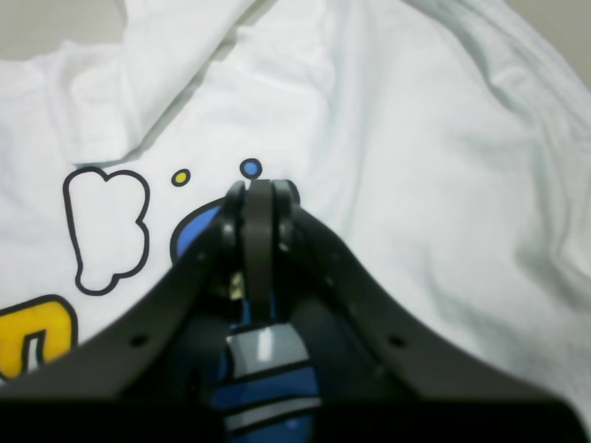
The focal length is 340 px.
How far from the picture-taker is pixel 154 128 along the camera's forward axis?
184mm

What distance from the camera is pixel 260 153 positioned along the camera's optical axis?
17.9 centimetres

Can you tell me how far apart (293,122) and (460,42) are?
0.108m

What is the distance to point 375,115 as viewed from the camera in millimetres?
184

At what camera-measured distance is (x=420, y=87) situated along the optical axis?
18.8cm

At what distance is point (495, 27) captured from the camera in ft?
0.618

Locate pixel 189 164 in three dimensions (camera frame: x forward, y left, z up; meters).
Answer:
(0.180, 0.057, 0.031)

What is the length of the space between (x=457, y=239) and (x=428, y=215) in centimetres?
1.8

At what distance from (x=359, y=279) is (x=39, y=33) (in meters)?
0.238

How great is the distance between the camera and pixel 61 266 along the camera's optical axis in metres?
0.171

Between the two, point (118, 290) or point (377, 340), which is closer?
point (377, 340)

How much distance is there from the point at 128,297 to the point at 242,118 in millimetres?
110

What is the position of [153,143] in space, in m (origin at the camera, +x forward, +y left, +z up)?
(0.183, 0.078, 0.043)

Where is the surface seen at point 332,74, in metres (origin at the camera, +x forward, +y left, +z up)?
(0.188, -0.020, 0.082)

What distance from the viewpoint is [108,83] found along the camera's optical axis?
0.616ft

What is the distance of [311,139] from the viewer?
7.11 inches

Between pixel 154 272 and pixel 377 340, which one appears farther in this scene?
pixel 154 272

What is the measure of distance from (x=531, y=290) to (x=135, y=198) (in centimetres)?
20.3

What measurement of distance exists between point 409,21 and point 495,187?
109 millimetres

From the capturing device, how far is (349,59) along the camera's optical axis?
0.189m
